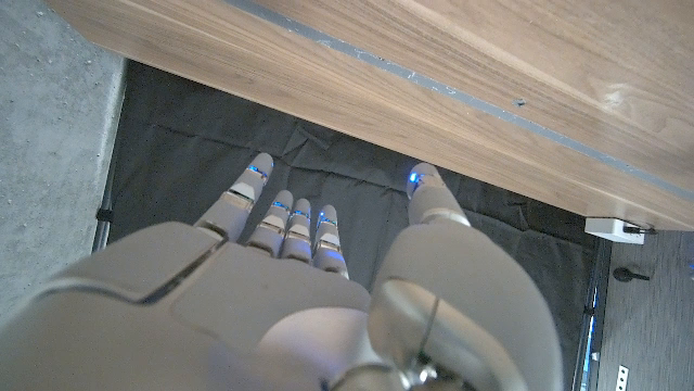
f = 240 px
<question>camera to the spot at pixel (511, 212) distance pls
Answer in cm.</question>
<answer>79.9</answer>
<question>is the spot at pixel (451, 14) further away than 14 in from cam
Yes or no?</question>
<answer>no</answer>
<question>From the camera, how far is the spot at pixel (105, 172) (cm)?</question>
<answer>54.2</answer>
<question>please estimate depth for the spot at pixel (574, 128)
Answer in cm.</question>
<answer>34.1</answer>
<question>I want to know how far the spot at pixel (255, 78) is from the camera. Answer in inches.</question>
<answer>16.1</answer>
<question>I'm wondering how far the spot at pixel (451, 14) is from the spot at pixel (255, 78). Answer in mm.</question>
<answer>312</answer>
